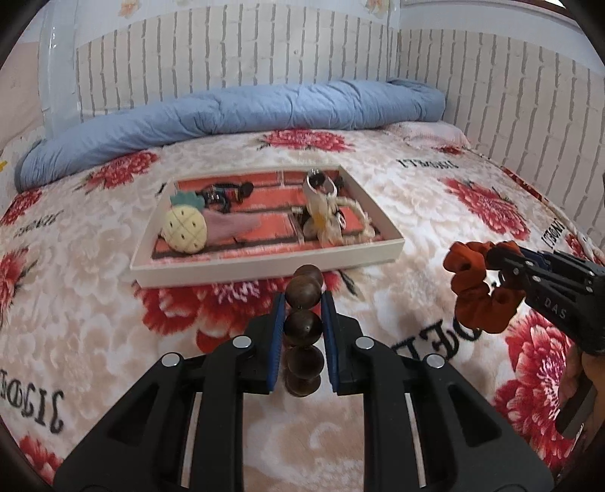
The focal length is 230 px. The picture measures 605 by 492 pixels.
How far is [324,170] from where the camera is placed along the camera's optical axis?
444 mm

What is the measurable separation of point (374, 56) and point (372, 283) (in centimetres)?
140.0

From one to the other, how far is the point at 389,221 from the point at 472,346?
198 millimetres

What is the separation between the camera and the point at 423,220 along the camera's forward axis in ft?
1.18

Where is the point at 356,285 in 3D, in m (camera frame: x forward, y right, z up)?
(0.262, 0.062, -0.051)

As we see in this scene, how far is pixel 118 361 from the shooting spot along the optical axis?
0.499ft

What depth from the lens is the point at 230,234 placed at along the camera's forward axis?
0.29 meters

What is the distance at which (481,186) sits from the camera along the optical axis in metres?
0.54

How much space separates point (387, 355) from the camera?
0.07m

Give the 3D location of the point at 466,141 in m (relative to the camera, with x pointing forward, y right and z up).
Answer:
(0.813, 0.755, 0.458)

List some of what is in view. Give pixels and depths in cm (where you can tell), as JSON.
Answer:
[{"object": "pineapple charm", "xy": [185, 227], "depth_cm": 24.8}, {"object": "brick-pattern wall", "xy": [302, 49], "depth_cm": 90.5}, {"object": "white bangle", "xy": [319, 185]}, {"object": "red-flower blanket", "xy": [416, 212], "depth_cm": 37.7}, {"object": "white tray", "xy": [264, 263], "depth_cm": 23.8}, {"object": "rolled blue quilt", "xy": [227, 117], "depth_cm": 66.5}]

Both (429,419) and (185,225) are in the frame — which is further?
(185,225)

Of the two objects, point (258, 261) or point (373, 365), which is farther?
point (258, 261)

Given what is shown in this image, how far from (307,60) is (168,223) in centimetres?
117.6

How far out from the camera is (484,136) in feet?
2.38

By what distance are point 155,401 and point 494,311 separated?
19.5 centimetres

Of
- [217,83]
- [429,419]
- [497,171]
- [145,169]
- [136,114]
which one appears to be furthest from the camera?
[217,83]

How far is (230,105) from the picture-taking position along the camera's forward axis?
67.1 centimetres
